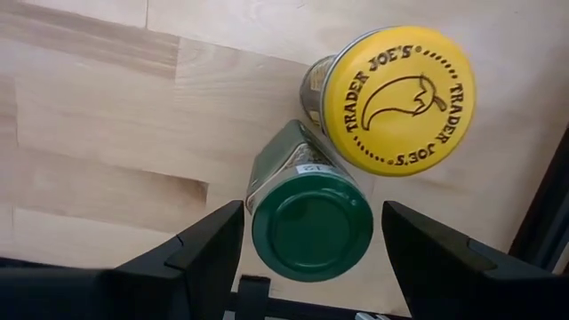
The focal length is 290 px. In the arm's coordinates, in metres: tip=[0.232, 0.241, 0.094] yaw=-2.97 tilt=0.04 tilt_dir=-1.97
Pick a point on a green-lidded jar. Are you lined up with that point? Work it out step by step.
Green-lidded jar: pixel (312, 226)
Going straight down, the gripper lands at: (312, 210)
Offset right in the image: about 0.000 m
Offset up in the image: about -0.001 m
Image right, in the arm's axes = (cos(yaw), sin(yaw)) = (cos(-2.97), sin(-2.97)) = (-0.985, -0.171)
Image up, in the arm's axes = (-sin(yaw), cos(yaw)) = (0.171, -0.985)
Move = offset right * image right + offset up * image up = 0.000 * (-0.985, -0.171) + (-0.001) * (0.171, -0.985) = (0.000, 0.001) m
Target = tip + move = (0.232, 0.241) + (0.000, 0.001) = (0.232, 0.242) m
Length of the move = sqrt(0.000^2 + 0.001^2) = 0.001 m
Lined up (within 0.02 m)? 0.001 < 0.02, so yes
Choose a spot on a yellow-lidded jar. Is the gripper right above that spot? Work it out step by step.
Yellow-lidded jar: pixel (397, 98)
Going straight down, the gripper lands at: (312, 210)
Offset right in the image: about 0.025 m
Offset up in the image: about 0.042 m
Image right, in the arm's axes = (cos(yaw), sin(yaw)) = (cos(-2.97), sin(-2.97)) = (-0.985, -0.171)
Image up, in the arm's axes = (-sin(yaw), cos(yaw)) = (0.171, -0.985)
Move = offset right * image right + offset up * image up = 0.025 * (-0.985, -0.171) + 0.042 * (0.171, -0.985) = (-0.017, -0.046) m
Target = tip + move = (0.232, 0.241) + (-0.017, -0.046) = (0.215, 0.195) m
Length of the move = sqrt((-0.017)^2 + (-0.046)^2) = 0.049 m
Lined up (within 0.02 m)? 0.049 >= 0.02, so no
